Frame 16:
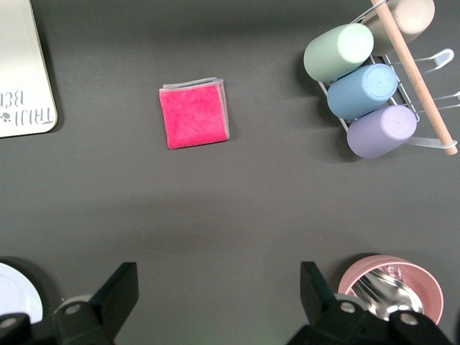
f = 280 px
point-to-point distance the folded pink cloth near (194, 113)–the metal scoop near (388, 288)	52 centimeters
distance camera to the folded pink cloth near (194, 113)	54 centimeters
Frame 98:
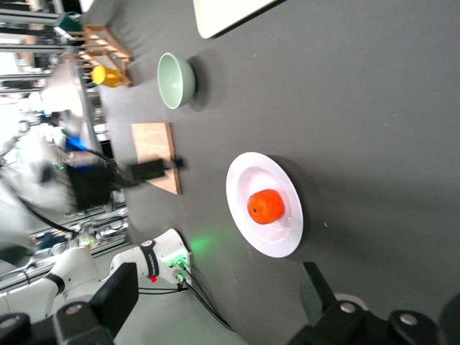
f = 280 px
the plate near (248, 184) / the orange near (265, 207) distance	10 centimeters
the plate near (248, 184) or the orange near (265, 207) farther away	the plate
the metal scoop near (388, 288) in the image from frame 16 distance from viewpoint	55 centimeters
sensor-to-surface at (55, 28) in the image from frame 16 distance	53 centimeters
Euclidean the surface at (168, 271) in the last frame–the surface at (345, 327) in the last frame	97 centimeters
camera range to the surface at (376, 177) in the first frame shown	57 centimeters
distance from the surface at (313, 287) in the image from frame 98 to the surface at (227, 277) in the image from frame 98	74 centimeters
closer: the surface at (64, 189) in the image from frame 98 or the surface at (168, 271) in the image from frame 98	the surface at (64, 189) in the image from frame 98
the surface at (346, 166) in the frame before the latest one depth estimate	57 centimeters
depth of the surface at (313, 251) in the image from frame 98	52 centimeters
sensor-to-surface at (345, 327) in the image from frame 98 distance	9 centimeters
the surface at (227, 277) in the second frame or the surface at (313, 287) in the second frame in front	the surface at (313, 287) in the second frame
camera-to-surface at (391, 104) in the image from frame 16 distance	54 centimeters
